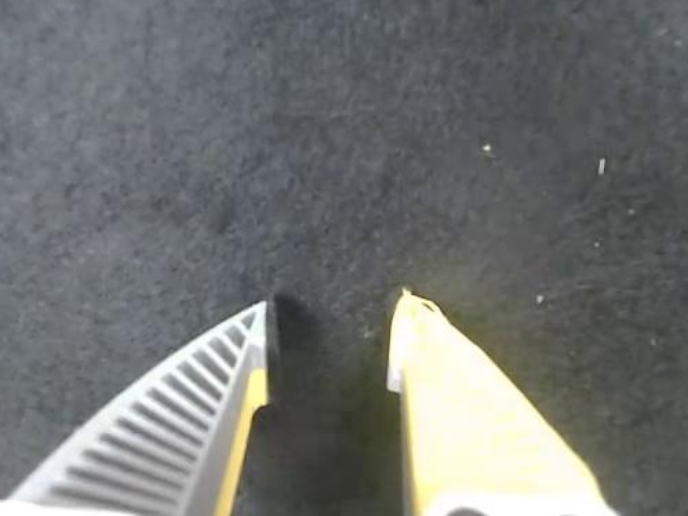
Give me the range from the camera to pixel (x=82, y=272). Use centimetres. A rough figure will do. 16 cm.
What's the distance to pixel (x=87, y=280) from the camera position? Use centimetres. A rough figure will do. 16 cm.
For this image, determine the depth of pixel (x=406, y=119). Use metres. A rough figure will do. 0.14 m.
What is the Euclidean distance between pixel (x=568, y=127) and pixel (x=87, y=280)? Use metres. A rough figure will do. 0.12 m.
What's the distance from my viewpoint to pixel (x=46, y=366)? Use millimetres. 163 mm.
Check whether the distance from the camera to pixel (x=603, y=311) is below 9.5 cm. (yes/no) No.
